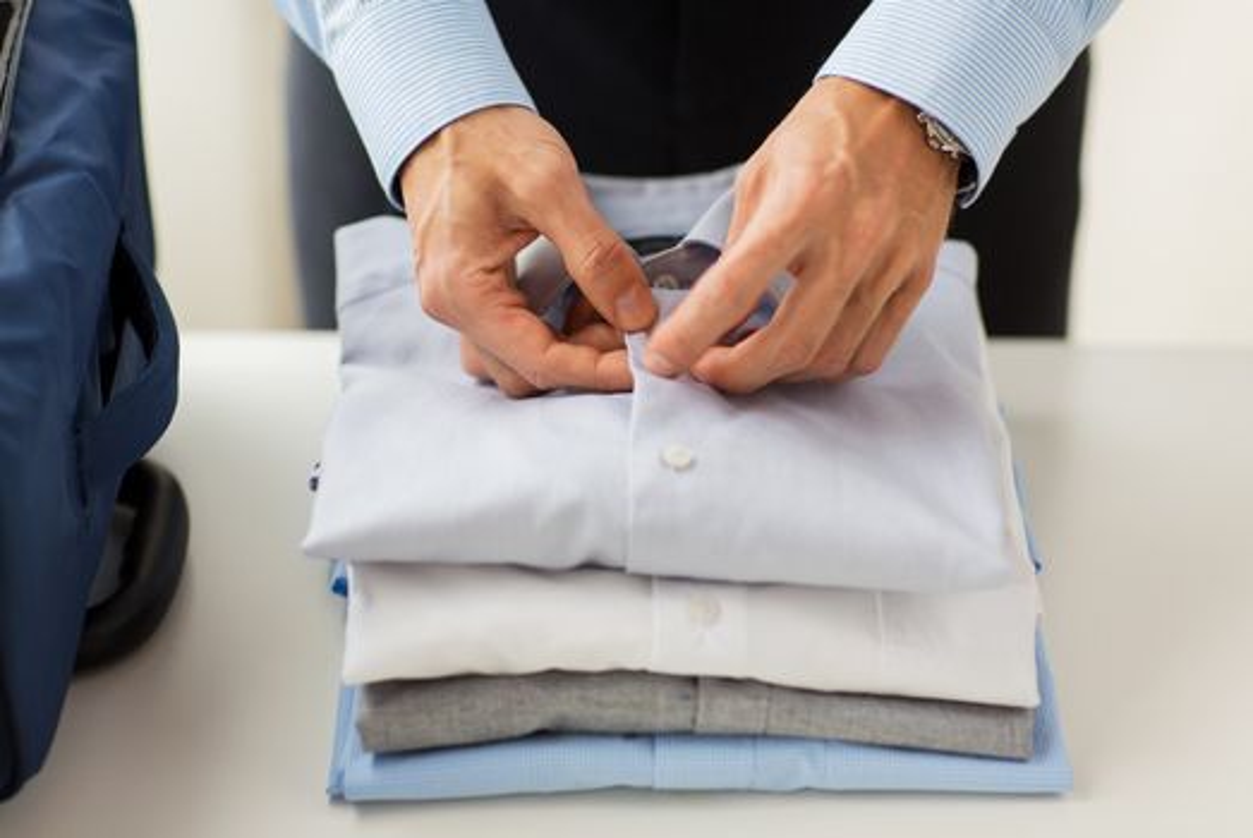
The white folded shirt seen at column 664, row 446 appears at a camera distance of 97.7 centimetres.
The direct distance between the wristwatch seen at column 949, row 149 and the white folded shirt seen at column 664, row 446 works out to 17.7 centimetres.
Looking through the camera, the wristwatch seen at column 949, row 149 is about 103.2 centimetres away.
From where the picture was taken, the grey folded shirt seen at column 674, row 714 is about 99.5 centimetres away.
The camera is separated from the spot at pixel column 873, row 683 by 99.2 centimetres.
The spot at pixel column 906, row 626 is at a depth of 99.6 centimetres.
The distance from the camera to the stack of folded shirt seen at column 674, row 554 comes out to 97.0 centimetres.
